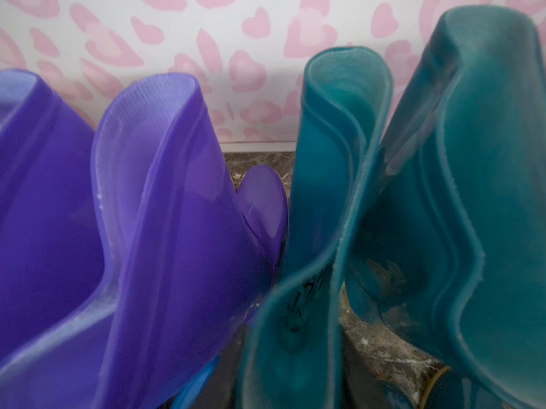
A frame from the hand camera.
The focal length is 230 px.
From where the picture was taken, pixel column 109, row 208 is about 10.1 cm away.
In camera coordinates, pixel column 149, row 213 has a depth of 9.5 cm.
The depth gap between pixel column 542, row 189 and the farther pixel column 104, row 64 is 28.2 cm.
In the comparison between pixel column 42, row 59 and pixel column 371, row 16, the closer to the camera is pixel column 371, row 16.
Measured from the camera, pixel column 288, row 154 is 42.8 cm away.
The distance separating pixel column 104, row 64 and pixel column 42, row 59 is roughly 8.9 cm.
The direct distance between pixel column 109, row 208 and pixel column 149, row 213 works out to 2.0 cm.
